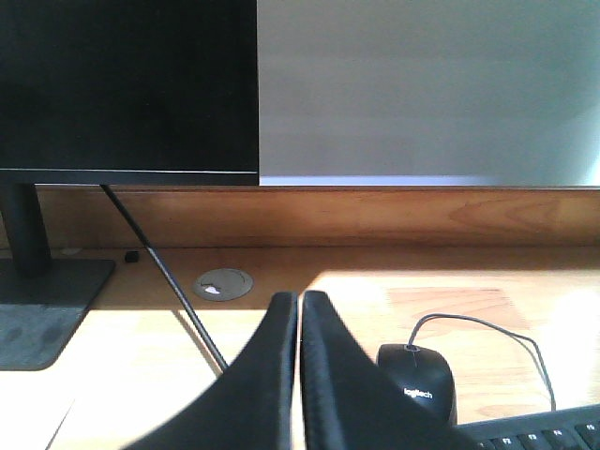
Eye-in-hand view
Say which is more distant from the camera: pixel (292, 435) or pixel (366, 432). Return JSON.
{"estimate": "pixel (292, 435)"}
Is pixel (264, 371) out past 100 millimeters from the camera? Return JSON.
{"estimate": false}
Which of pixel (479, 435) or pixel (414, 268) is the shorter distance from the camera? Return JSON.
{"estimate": "pixel (479, 435)"}
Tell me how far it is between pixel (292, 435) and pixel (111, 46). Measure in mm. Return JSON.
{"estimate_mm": 330}
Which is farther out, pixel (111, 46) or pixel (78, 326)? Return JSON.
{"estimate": "pixel (78, 326)"}
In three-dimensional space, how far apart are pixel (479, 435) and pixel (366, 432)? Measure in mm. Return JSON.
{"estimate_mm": 307}
